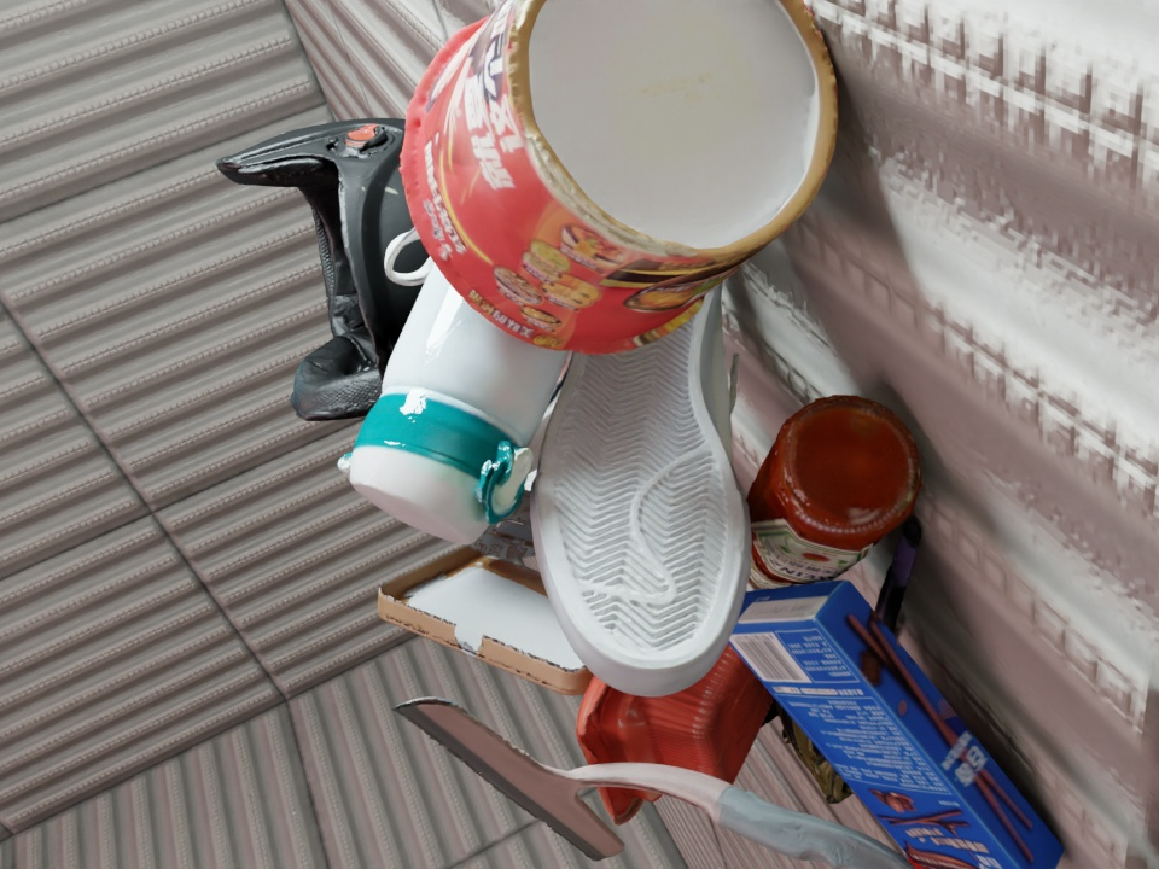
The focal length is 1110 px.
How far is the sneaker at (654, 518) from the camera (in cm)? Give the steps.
Edge pixels: (620, 353), (662, 695)
True size across the line of sight ≈ 15.4 cm
Size in the image = √((662 - 620)² + (695 - 353)²) = 345 px
Depth = focal length · true size / size in the image = 1110 · 15.4 / 345 = 49.5 cm
